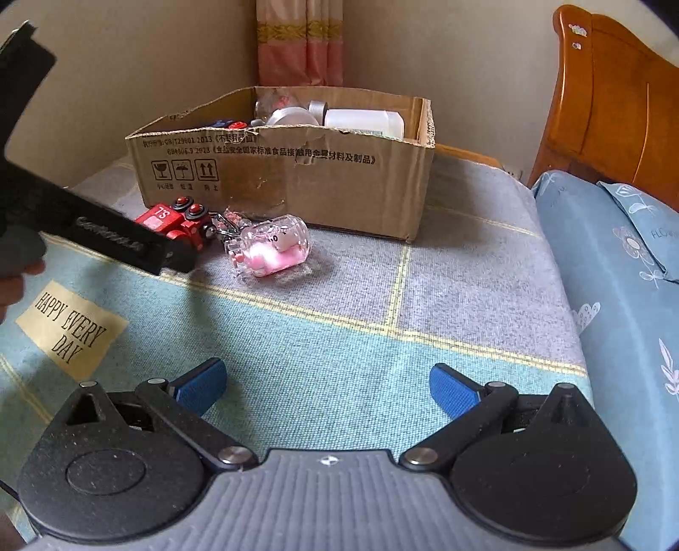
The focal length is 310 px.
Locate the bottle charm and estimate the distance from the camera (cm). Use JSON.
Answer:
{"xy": [276, 246], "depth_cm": 19.2}

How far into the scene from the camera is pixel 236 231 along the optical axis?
20.3cm

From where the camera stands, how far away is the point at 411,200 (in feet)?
0.648

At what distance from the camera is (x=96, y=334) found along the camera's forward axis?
15.9cm

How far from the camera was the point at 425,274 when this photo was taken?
20.5 centimetres

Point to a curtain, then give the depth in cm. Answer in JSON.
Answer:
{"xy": [301, 46], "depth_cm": 62.5}

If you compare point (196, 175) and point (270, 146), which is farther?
point (196, 175)

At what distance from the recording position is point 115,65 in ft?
1.094

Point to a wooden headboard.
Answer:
[607,106]

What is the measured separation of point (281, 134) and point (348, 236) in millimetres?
89

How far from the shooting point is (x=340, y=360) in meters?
0.157

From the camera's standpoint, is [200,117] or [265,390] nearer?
[265,390]

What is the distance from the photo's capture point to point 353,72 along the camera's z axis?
2.951 ft

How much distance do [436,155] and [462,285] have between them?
0.248m

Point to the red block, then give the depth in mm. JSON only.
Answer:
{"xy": [170, 221], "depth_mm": 196}

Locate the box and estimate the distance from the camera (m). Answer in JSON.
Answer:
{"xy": [297, 178], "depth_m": 0.207}

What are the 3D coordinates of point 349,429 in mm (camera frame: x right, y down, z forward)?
(9, 62, 131)

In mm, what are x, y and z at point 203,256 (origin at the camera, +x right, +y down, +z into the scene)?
(-90, -24, 213)

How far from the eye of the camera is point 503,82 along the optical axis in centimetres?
76.0

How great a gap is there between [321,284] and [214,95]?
69.6 cm

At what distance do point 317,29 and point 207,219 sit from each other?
0.721m

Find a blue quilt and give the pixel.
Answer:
[615, 297]

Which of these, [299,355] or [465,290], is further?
[465,290]
